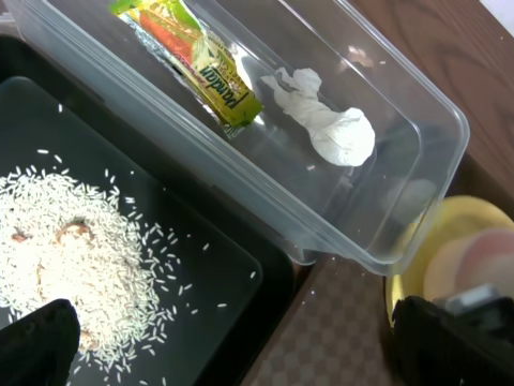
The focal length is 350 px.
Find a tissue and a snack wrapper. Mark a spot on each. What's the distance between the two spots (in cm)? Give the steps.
Tissue: pixel (328, 123), depth ≈ 28.3 cm
Snack wrapper: pixel (194, 64), depth ≈ 27.8 cm
Gap across the image ≈ 11.8 cm
Depth gap = 28.3 − 27.8 = 0.5 cm
Distance = √(gap across the image² + depth gap²) = √(11.8² + 0.5²) = 11.8 cm
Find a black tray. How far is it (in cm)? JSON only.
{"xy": [211, 312], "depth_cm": 27.6}
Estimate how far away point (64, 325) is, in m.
0.089
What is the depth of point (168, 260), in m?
0.271
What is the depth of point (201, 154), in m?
0.208
